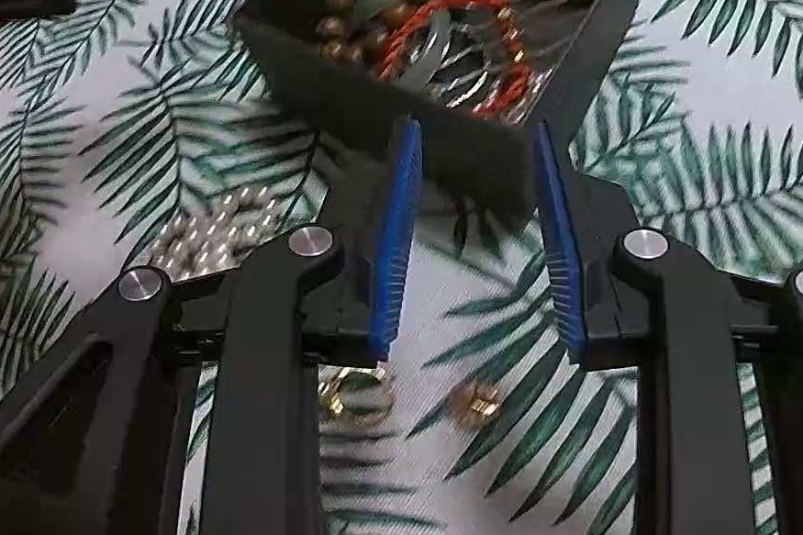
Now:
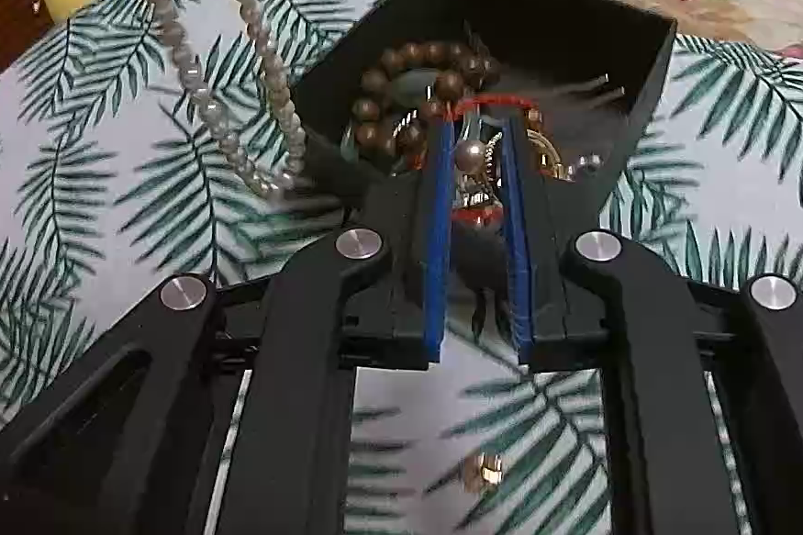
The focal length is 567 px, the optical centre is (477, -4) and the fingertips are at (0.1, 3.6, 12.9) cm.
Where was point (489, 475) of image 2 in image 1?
[483, 408]
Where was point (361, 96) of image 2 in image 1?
[325, 16]
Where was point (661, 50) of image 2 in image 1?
out of view
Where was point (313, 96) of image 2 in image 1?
[275, 8]
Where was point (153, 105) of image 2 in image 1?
[122, 58]
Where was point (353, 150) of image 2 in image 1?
[319, 61]
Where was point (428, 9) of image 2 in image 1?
out of view
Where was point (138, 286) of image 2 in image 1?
[100, 238]
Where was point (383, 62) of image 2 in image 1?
out of view
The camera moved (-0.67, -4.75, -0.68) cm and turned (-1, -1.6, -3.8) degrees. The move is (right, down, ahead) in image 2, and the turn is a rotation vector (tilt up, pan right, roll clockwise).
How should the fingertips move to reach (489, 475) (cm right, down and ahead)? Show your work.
Same point in image 1: (483, 408)
Lens distortion: too large to triangulate
Depth ≈ 14.6 cm
Right of the camera ≈ 0.4 cm
Down from the camera ≈ 16.8 cm
Offset = (right, down, depth) - fingertips = (0.4, 16.8, 14.6) - (0.1, 3.6, 12.9) = (0.3, 13.2, 1.7) cm
Between the fingers? no
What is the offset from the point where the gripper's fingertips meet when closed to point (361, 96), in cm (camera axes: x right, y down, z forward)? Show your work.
Same point in image 1: (325, 16)
Lens distortion: small
With the camera's turn undone = (325, 16) rotated by (1, 1.6, 3.8) degrees = (341, -4)
Parallax in y = -4 - 96 = -100 px
Pixels from centre = -4 - (-4) = 0 px
Depth = (focal length * move down - pixels from centre * move ahead) / parallax = (567 * (-4.75) - 0 * (-0.68)) / (-100) = (-2693.25 - 0) / (-100) = -2693.25 / (-100) = 26.9 cm
Right of the camera ≈ -5.6 cm
Down from the camera ≈ 4.9 cm
Offset = (right, down, depth) - fingertips = (-5.6, 4.9, 26.9) - (0.1, 3.6, 12.9) = (-5.7, 1.3, 14.0) cm
Between the fingers? no
